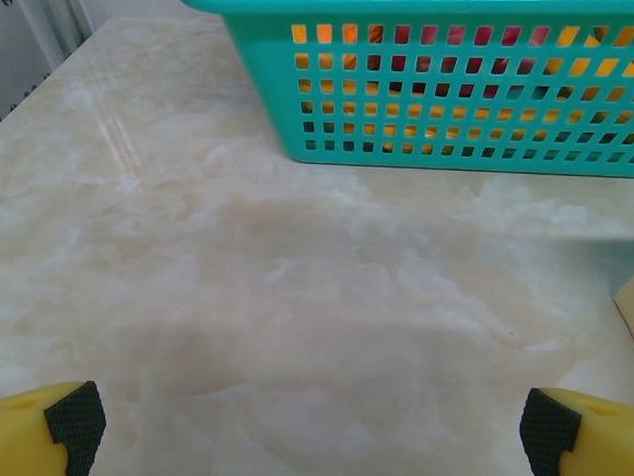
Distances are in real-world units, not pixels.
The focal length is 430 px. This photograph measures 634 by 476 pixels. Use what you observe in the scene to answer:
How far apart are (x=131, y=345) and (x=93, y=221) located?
88 millimetres

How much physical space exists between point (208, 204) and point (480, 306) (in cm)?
15.0

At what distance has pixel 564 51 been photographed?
0.569 feet

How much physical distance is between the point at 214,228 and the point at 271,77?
0.266 ft

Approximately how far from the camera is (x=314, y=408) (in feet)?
0.528

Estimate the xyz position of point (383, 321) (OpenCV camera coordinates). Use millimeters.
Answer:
(29, 36, 186)

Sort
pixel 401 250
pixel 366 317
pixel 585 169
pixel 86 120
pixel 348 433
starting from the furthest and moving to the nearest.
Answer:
pixel 86 120, pixel 585 169, pixel 401 250, pixel 366 317, pixel 348 433

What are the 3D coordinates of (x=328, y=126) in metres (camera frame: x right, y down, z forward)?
(0.006, -0.060, 0.233)

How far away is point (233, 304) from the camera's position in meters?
0.194

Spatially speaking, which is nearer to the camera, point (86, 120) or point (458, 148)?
point (458, 148)

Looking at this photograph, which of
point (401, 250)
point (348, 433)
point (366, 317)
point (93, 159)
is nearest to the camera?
point (348, 433)

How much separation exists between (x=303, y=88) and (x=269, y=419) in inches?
5.88

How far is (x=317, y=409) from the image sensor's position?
16.1cm

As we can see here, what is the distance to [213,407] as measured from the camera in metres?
0.162

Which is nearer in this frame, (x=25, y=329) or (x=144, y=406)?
(x=144, y=406)

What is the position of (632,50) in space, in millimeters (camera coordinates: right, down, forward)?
(123, -73, 171)

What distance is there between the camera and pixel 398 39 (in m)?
0.178

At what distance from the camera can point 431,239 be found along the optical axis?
218 mm

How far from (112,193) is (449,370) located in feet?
0.677

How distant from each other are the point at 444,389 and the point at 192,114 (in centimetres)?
24.4

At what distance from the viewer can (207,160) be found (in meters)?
0.268

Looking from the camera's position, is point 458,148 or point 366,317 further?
point 458,148

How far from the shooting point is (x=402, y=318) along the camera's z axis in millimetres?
187
